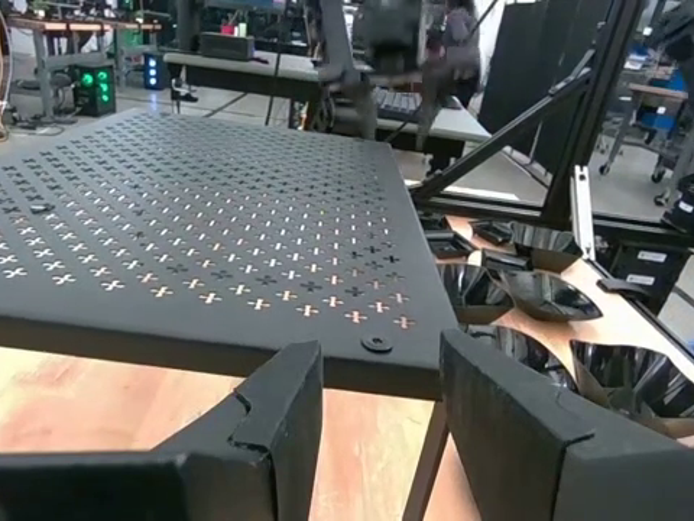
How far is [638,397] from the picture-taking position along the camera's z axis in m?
0.38

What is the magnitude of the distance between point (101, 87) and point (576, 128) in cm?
515.7

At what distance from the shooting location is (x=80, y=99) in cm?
468.8

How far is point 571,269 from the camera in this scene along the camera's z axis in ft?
2.15

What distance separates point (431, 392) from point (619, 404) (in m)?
0.32

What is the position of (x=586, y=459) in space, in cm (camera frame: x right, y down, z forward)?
(2.8, 2.3, 5.4)

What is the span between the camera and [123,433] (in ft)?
0.99

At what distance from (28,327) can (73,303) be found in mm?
14

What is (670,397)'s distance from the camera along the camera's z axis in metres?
0.38

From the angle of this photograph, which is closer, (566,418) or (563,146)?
(566,418)

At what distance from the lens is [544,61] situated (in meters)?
3.51

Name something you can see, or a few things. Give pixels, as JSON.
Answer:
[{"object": "rack", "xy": [156, 217]}]

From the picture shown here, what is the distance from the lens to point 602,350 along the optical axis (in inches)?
15.16

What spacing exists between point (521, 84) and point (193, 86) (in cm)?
319.3

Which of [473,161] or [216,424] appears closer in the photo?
[216,424]

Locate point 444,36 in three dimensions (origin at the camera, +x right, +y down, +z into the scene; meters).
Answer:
(0.103, -0.236, 0.499)

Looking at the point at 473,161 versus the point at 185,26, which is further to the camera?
the point at 185,26

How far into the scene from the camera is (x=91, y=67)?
459.3 centimetres
